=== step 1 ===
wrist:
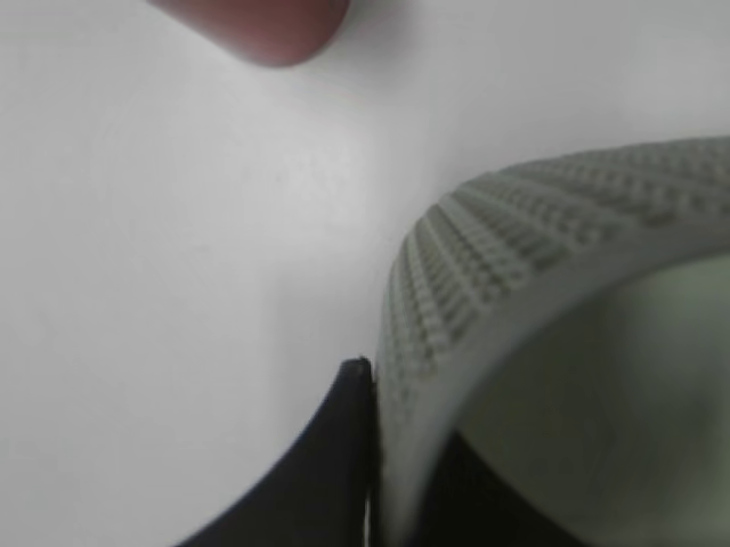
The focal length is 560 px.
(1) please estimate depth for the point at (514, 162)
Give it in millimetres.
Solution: 187 mm
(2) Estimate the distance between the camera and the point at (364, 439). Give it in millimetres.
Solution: 91 mm
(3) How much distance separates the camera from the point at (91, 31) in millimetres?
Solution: 195 mm
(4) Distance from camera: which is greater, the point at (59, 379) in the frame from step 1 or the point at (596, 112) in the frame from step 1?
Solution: the point at (59, 379) in the frame from step 1
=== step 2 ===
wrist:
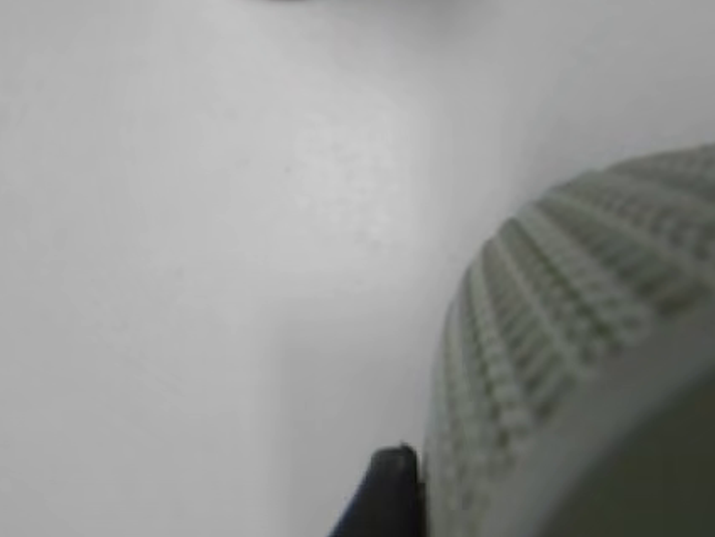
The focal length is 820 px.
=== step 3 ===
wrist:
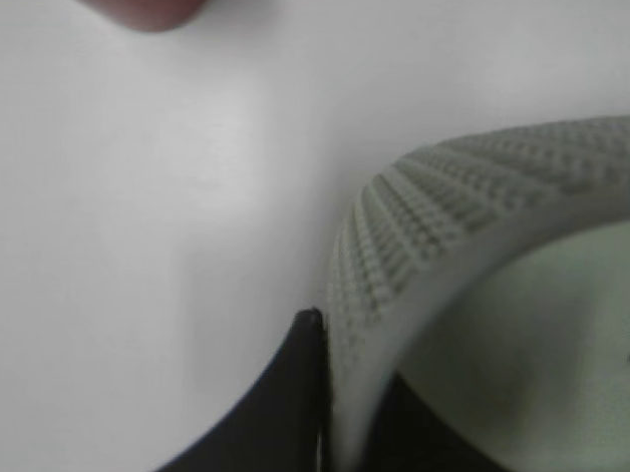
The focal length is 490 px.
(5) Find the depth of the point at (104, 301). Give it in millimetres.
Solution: 197 mm
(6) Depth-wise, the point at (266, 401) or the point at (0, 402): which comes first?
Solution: the point at (266, 401)
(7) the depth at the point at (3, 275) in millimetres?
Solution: 194 mm
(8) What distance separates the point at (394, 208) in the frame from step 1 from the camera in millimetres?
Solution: 194 mm
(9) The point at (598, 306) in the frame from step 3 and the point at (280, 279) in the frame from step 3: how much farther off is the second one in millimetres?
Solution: 36 mm
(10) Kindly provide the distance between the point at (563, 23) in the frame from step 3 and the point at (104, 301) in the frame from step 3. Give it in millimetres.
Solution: 207 mm
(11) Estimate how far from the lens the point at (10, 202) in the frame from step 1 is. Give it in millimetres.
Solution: 207 mm
